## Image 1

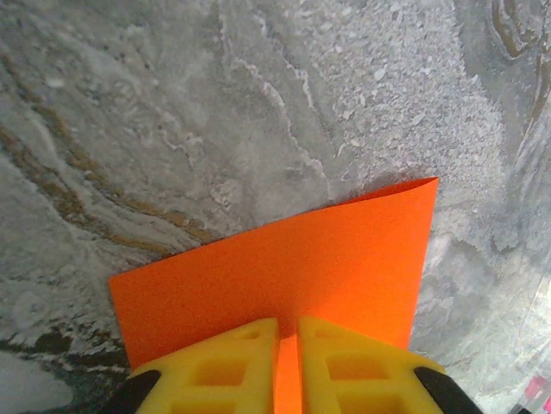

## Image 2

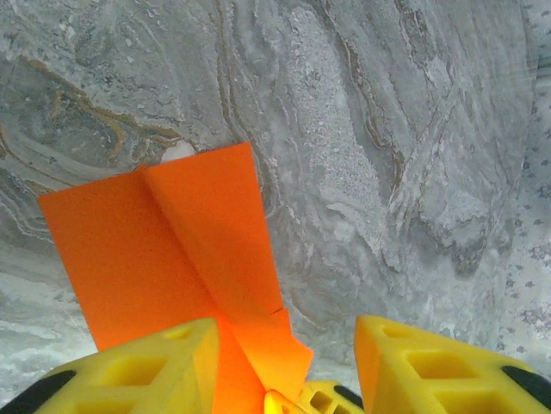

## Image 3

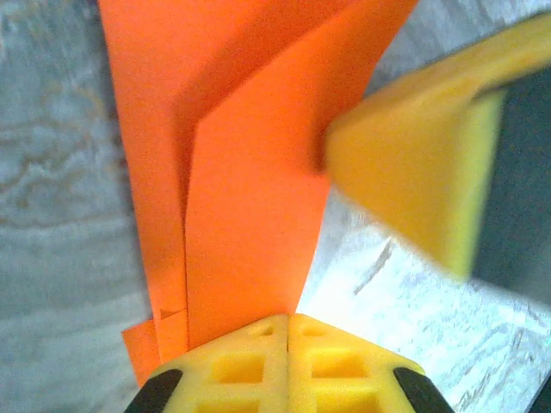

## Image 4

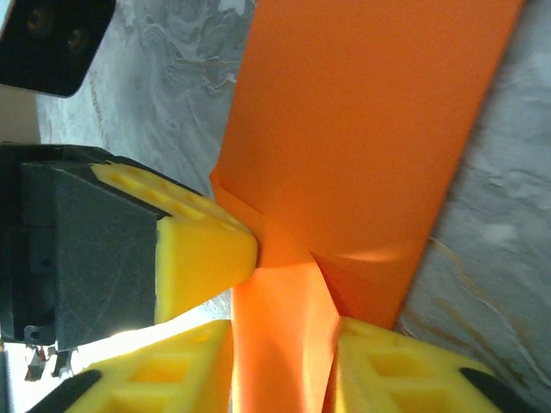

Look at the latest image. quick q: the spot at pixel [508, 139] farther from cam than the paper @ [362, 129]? nope
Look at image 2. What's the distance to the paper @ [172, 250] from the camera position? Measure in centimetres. Looks like 15.5 centimeters.
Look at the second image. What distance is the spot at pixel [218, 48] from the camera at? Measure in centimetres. About 16.9 centimeters from the camera.
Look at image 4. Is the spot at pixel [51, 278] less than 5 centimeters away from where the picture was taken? nope
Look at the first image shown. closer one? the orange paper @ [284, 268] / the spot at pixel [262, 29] The spot at pixel [262, 29] is nearer the lens.
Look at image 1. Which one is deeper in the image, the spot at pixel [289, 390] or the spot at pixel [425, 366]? Farther: the spot at pixel [289, 390]
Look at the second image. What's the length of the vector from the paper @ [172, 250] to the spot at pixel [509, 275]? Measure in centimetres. It's about 68.7 centimeters.
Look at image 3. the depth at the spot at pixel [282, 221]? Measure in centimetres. The depth is 8.6 centimeters.
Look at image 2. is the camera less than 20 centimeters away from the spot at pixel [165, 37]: yep
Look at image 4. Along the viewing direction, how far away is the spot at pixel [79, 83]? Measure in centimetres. It's 13.0 centimeters away.
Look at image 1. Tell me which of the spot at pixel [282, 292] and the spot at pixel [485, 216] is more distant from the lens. Looks like the spot at pixel [485, 216].
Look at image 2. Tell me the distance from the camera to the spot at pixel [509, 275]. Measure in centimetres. Roughly 63.1 centimeters from the viewpoint.
